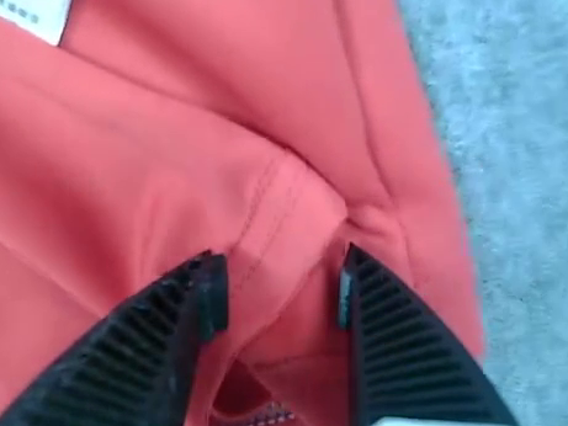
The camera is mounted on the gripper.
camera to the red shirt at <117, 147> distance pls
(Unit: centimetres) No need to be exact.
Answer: 13
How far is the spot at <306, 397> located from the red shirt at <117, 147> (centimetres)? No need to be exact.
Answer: 8
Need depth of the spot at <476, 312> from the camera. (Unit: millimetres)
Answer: 142
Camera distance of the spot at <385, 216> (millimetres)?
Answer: 134
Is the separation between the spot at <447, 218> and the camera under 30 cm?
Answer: Yes
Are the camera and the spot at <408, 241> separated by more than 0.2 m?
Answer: No
